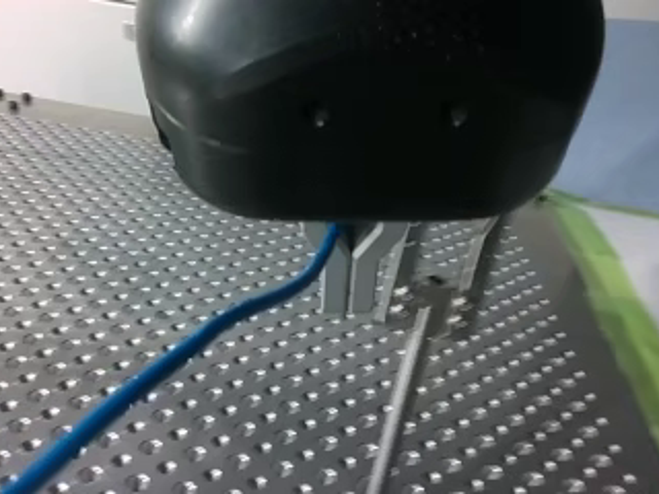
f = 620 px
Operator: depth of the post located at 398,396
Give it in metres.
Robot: 0.229 m
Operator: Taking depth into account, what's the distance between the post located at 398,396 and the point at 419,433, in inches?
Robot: 3.8 in
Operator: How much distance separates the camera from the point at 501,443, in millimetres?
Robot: 320 mm
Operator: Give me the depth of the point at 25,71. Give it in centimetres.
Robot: 107.7 cm
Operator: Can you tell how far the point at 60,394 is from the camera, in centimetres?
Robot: 29.7 cm
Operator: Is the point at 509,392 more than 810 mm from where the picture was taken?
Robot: no
